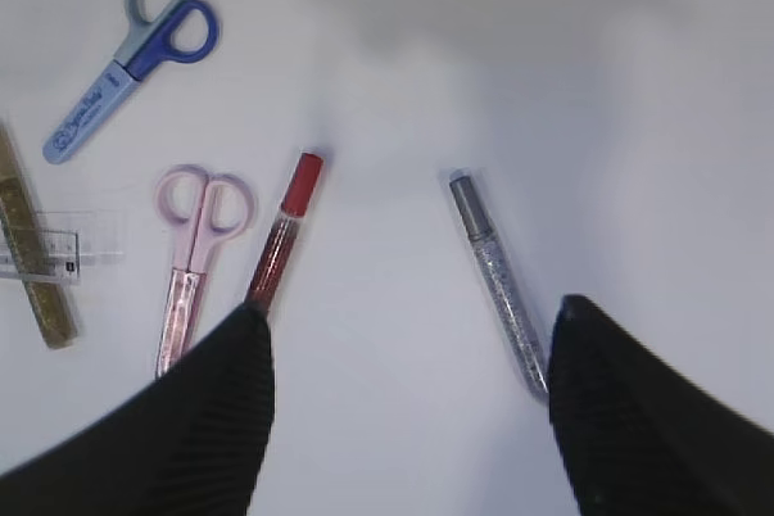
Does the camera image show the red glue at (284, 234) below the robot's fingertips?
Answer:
No.
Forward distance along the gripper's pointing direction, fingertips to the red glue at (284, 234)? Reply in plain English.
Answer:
Something like 19.5 cm.
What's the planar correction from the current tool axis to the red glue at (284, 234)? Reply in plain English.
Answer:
You'd move 6.2 cm left and 8.9 cm down.
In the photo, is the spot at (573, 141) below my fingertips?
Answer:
No.
